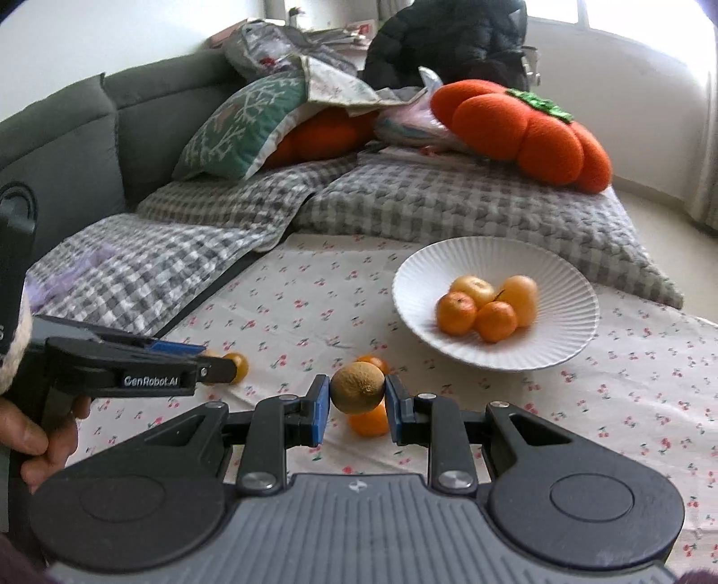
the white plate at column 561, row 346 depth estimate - 25cm
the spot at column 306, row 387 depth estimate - 30cm
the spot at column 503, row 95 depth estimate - 45cm
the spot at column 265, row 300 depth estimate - 41cm
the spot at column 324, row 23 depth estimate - 151cm
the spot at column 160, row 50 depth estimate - 80cm
